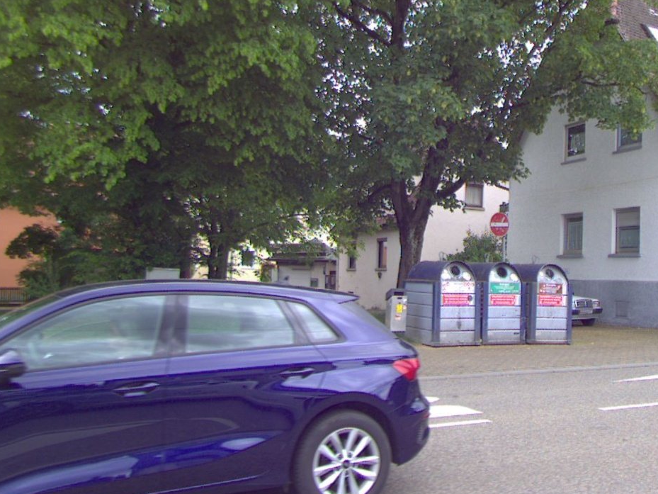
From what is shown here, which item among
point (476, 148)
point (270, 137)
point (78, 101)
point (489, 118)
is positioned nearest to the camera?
point (78, 101)

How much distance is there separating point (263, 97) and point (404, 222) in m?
6.00

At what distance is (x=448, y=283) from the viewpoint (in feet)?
45.2

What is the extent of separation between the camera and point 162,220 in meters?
17.3

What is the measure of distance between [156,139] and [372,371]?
11.5 metres

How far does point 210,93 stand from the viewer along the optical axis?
1347 centimetres

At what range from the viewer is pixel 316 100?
14707 mm

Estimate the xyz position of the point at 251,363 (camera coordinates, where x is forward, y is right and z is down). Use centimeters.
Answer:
(424, -45, 67)

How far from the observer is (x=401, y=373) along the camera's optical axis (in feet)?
15.0

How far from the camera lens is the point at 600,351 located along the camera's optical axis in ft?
42.3

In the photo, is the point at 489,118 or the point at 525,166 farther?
the point at 525,166

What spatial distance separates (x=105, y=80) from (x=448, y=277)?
7.30 m

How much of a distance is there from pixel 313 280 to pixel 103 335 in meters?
38.4

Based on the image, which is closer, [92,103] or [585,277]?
[92,103]

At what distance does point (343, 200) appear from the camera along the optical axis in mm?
20409

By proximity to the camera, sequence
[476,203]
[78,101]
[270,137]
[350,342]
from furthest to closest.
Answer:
[476,203]
[270,137]
[78,101]
[350,342]

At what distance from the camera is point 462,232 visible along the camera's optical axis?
34520 millimetres

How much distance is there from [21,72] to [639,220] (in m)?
16.6

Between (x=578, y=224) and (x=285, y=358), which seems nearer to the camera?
(x=285, y=358)

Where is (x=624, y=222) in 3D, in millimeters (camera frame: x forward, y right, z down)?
(20806, 9187, -733)

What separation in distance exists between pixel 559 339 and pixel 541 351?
2003mm

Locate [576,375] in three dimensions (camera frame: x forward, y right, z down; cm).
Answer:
(1037, 382, 190)

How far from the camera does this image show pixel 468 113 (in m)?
18.1
